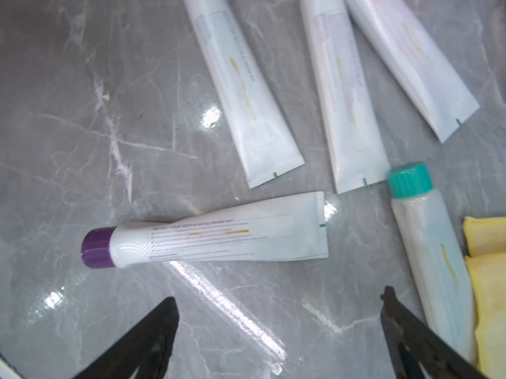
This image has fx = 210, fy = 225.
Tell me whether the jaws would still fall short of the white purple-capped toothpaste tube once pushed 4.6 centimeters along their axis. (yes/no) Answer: yes
